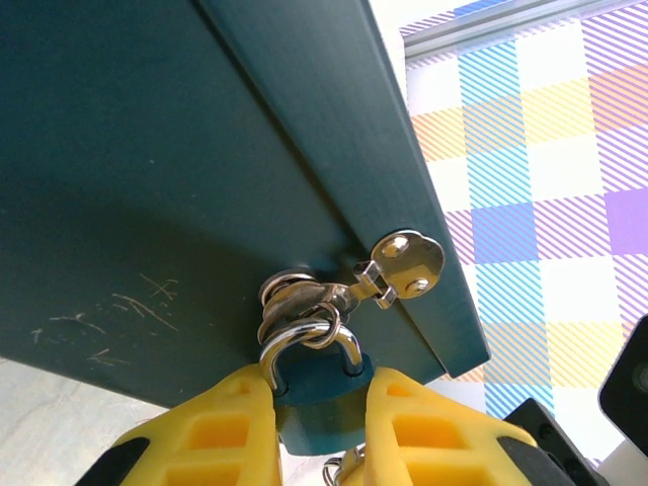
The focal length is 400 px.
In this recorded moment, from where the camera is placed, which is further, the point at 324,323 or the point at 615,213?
the point at 615,213

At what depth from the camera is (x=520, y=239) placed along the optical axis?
0.588m

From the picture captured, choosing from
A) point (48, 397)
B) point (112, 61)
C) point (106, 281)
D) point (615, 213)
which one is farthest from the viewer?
point (615, 213)

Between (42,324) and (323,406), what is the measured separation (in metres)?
0.056

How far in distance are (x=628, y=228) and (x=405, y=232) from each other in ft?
1.986

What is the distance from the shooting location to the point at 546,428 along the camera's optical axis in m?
0.156

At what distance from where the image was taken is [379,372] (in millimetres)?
89

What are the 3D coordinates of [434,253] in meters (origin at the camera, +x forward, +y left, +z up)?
(0.077, -0.023, -0.002)

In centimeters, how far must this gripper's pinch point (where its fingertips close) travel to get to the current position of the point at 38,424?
9.6

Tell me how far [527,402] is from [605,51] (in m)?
0.619

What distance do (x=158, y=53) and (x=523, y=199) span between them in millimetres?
639

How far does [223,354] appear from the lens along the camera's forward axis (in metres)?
0.099

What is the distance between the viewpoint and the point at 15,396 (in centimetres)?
11.9

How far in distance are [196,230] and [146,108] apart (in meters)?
0.022

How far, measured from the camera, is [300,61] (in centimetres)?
4.9

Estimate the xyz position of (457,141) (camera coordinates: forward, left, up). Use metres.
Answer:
(0.651, -0.228, 0.169)

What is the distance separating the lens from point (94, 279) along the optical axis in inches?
2.74

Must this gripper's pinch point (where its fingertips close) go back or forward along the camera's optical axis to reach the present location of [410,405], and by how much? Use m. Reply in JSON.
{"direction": "back", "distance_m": 0.020}

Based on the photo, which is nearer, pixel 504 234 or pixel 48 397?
pixel 48 397

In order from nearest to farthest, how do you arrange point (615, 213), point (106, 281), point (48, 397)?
point (106, 281)
point (48, 397)
point (615, 213)

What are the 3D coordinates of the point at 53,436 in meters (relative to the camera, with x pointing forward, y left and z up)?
(0.127, 0.086, -0.062)

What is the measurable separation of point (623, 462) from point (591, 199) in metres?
0.514

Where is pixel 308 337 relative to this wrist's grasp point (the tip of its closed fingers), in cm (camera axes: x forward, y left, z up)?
(-1.8, 0.3, 1.8)

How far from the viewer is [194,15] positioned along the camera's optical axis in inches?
1.74

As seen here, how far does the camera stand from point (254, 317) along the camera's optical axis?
3.48 inches

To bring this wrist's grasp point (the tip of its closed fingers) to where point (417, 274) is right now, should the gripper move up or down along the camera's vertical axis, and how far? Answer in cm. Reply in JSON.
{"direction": "up", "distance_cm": 2.9}
